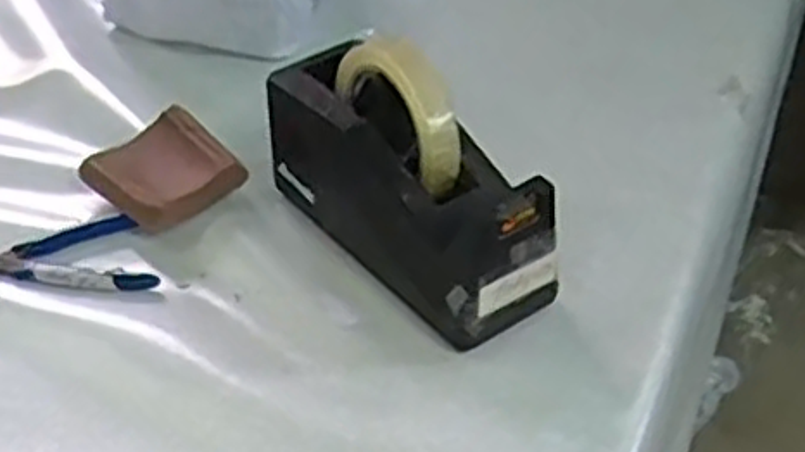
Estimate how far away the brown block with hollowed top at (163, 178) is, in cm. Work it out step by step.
Opposite edges: (78, 173), (247, 176)
Real span ≈ 11.4 cm
Span in pixels = √((247 - 78)² + (176 - 173)²) = 169 px
Focal length ≈ 970 px
Distance from the camera = focal length × real span / span in pixels = 970 × 11.4 / 169 = 65.4 cm
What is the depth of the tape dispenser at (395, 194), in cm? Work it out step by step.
Opposite edges: (290, 63), (540, 309)
Real span ≈ 20.7 cm
Span in pixels = √((540 - 290)² + (309 - 63)²) = 351 px
Distance from the camera = focal length × real span / span in pixels = 970 × 20.7 / 351 = 57.2 cm
